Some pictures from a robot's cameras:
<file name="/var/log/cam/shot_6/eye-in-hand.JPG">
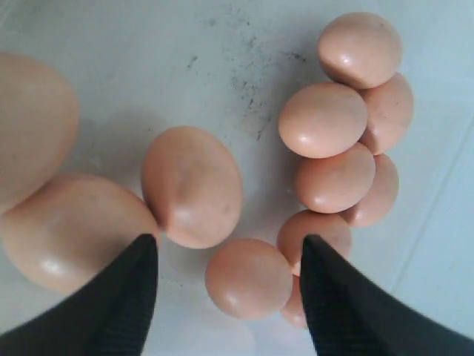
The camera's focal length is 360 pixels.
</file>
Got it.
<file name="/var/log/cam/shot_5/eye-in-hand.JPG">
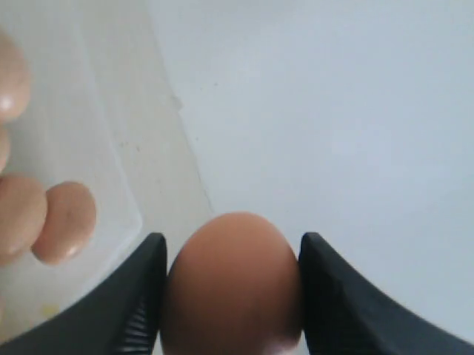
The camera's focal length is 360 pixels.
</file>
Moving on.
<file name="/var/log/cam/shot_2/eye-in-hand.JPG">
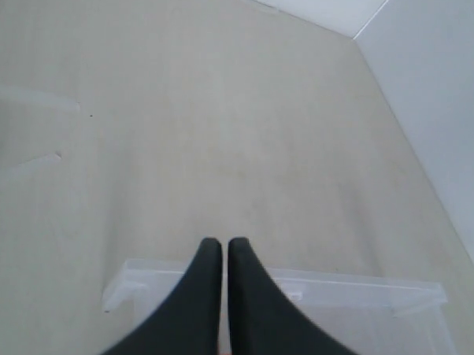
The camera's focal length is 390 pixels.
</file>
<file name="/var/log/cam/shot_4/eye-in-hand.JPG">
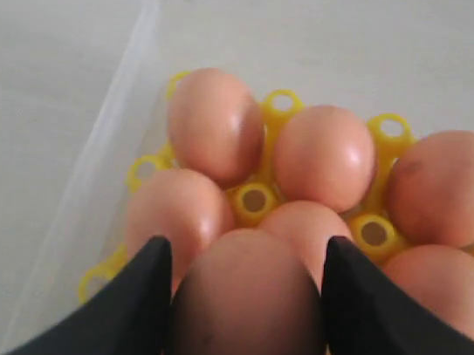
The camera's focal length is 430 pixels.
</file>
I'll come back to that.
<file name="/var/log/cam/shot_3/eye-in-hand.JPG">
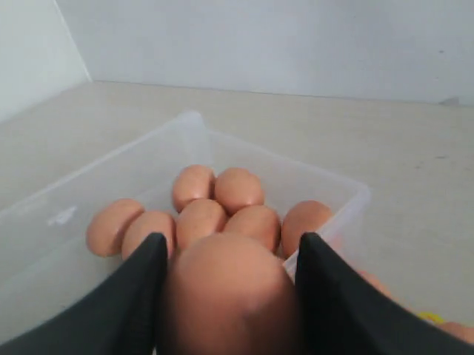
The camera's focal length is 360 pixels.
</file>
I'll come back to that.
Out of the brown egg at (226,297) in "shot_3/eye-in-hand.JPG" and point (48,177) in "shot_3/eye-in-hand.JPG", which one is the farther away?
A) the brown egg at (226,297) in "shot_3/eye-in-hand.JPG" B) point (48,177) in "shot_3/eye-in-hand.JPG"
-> B)
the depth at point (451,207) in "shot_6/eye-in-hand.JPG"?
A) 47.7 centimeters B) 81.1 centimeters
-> A)
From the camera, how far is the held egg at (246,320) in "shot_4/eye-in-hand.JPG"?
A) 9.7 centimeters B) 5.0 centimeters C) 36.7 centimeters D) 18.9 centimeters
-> A)
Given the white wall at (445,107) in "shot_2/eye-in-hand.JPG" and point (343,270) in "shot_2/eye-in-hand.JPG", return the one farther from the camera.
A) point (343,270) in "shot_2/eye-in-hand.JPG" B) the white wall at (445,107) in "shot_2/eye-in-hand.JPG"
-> B)
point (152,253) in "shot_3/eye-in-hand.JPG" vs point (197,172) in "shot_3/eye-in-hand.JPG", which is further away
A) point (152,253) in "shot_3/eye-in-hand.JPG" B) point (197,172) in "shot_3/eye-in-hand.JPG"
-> B)
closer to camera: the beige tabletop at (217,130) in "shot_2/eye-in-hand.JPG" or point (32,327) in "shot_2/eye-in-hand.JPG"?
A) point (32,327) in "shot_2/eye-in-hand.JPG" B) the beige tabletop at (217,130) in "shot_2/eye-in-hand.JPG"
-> A)
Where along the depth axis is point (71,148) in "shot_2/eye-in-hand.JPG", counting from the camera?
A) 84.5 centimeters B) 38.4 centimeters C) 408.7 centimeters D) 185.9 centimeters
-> B)
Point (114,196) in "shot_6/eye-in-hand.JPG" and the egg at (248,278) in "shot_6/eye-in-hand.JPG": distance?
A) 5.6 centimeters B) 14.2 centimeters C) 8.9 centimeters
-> C)
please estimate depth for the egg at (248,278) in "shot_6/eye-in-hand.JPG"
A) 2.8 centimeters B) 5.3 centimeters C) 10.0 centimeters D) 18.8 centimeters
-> D)
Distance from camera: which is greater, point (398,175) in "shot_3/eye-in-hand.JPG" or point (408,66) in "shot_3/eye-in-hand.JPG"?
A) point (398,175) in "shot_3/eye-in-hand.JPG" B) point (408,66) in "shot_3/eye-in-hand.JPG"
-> B)
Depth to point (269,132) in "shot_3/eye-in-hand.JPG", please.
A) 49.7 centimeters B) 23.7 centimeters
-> A)
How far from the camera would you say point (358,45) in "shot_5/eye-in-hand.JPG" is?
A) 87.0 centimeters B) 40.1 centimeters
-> B)
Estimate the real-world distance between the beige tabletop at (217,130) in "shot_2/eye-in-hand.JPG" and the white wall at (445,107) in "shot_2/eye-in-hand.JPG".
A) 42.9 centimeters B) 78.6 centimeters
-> A)
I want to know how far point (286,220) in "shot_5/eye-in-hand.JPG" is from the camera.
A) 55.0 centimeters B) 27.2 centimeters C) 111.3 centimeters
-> A)
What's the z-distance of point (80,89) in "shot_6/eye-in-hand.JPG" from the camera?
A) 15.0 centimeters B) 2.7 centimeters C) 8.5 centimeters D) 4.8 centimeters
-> A)
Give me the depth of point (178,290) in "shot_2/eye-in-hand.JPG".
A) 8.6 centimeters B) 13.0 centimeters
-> A)
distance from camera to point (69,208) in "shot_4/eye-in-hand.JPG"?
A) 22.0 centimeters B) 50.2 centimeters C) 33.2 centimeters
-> A)
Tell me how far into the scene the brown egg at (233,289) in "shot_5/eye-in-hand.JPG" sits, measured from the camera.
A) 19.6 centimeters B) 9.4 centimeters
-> B)
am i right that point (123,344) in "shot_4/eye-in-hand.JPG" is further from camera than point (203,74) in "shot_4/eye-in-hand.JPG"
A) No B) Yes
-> A)
